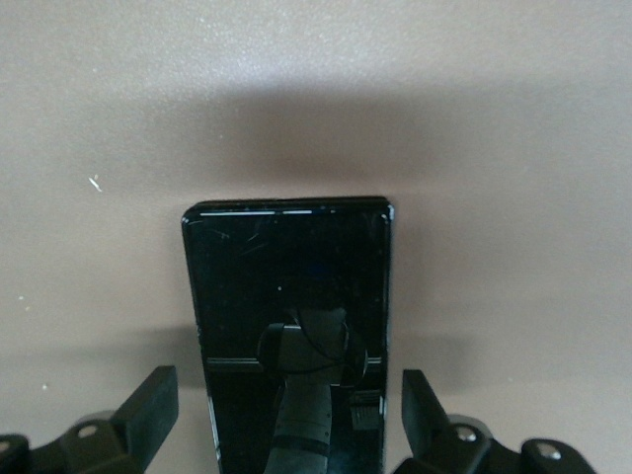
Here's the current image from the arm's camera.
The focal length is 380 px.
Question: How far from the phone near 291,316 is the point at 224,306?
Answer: Around 2.4 cm.

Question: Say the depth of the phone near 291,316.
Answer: Around 13.8 cm.

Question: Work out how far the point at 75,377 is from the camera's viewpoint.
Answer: Around 16.1 cm.

